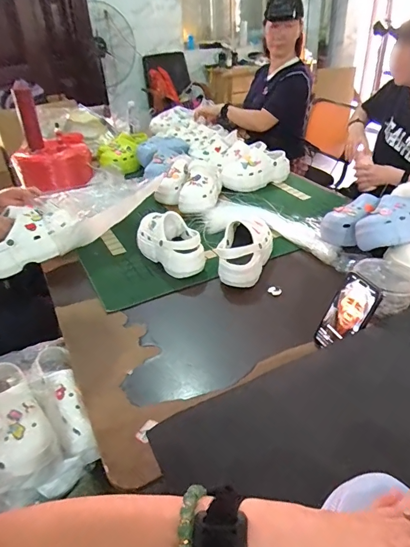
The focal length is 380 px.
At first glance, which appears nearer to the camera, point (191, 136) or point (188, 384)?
point (188, 384)

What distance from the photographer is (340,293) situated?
0.690 m

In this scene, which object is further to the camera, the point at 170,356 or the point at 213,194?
the point at 213,194

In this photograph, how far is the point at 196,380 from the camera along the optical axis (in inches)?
26.84

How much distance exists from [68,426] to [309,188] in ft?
3.474

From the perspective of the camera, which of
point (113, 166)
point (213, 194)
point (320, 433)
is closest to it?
point (320, 433)

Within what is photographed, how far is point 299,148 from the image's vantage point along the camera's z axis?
1.933 meters

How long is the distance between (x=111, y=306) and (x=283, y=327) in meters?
0.371

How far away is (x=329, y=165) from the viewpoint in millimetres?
2004

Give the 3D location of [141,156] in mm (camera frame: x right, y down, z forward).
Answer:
(-236, -436, 1432)

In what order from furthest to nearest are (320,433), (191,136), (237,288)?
1. (191,136)
2. (237,288)
3. (320,433)

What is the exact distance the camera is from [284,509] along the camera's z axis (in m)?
0.265

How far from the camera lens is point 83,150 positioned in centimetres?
143.3

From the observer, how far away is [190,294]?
2.962ft

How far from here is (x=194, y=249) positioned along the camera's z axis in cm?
91.2

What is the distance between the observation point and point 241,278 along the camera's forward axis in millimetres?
878

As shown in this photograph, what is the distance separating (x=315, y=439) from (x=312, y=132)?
81.72 inches

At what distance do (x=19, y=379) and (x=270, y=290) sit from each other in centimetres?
54.3

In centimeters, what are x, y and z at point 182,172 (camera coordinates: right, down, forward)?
(-7.4, -32.7, 124.5)

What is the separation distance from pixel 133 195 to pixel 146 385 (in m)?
0.547

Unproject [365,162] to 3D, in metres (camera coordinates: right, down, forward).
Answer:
(0.582, -0.404, 1.388)

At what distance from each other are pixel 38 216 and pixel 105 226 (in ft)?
0.538

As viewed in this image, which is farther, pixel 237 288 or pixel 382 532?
pixel 237 288
